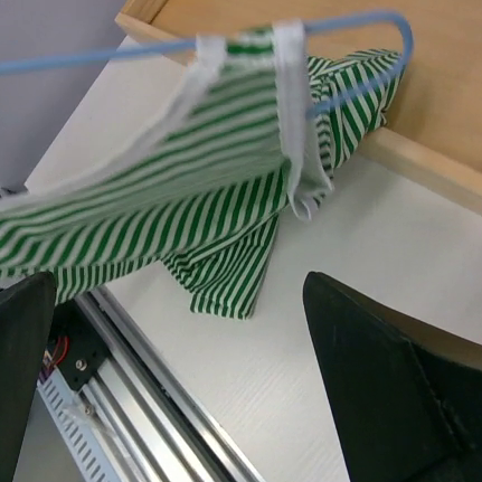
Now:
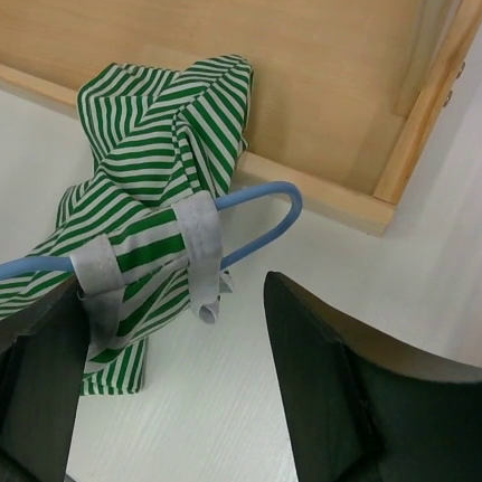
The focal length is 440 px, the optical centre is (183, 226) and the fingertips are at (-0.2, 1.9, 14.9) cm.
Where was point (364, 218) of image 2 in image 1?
[481, 194]
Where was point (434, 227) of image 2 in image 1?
out of view
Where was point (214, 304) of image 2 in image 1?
[309, 201]
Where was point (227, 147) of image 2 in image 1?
[360, 114]
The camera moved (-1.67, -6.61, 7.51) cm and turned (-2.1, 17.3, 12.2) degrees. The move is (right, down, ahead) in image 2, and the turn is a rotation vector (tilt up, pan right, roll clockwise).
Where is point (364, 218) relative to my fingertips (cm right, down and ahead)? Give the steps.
Match in image 1: (481, 194)
Lens distortion: small
With the camera's turn undone = (481, 194) rotated by (2.1, -17.3, -12.2) degrees = (305, 142)
Disparity in y = 142 - 218 = -76 px
Pixels from centre = 142 - 226 = -84 px
Depth = (focal length * move down - pixels from centre * move ahead) / disparity = (440 * (-6.61) - (-84) * 7.51) / (-76) = (-2908.4 - (-630.84)) / (-76) = -2277.56 / (-76) = 30.0 cm
Right of the camera = (x - centre x) * depth / focal length = (364 - 183) * 30.0 / 440 = 12.3 cm
Down from the camera = (y - centre y) * depth / focal length = (218 - 226) * 30.0 / 440 = -0.5 cm
From the fingertips = (right, down, depth) - fingertips = (12.3, -0.5, 30.0) - (-0.2, 1.9, 14.9) = (12.5, -2.4, 15.1) cm
Between the fingers? no
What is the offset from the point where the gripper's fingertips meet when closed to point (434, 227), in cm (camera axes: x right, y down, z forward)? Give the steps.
Match in image 1: out of view, so can't triangulate
Depth by eye ≈ 32.5 cm
Right of the camera ≈ 18.8 cm
Down from the camera ≈ 0.1 cm
From the fingertips = (right, down, depth) - fingertips = (18.8, 0.1, 32.5) - (-0.2, 1.9, 14.9) = (19.0, -1.8, 17.6) cm
Between the fingers? no
